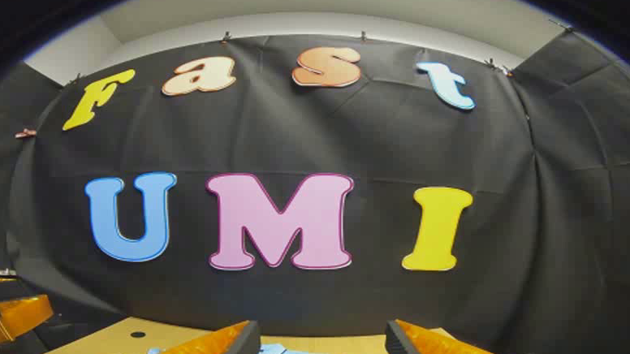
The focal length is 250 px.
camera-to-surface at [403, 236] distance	61.7 centimetres
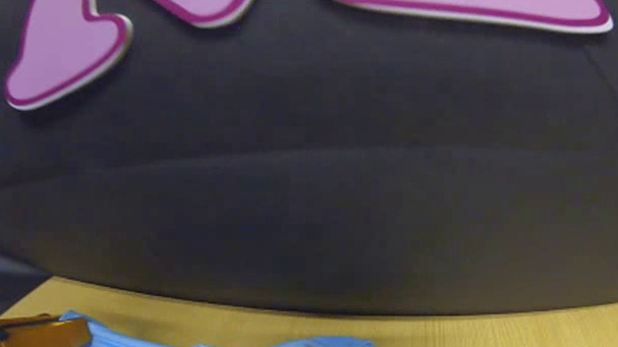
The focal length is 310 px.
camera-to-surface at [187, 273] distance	29.9 centimetres
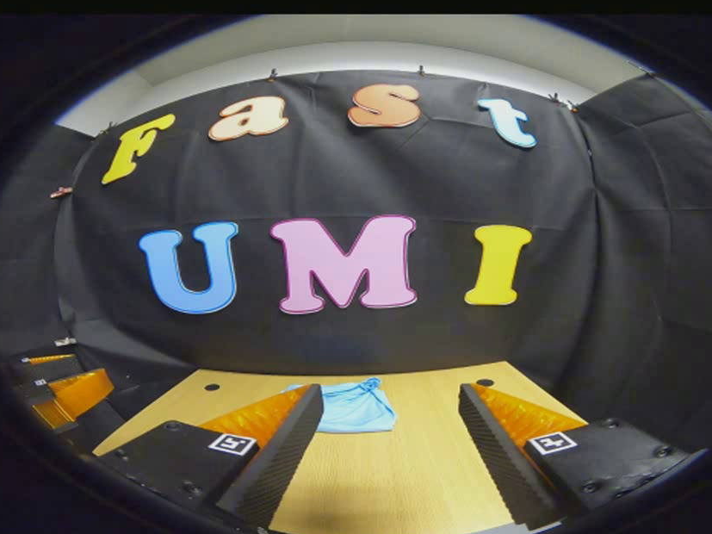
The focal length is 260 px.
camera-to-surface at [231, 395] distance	67.3 centimetres
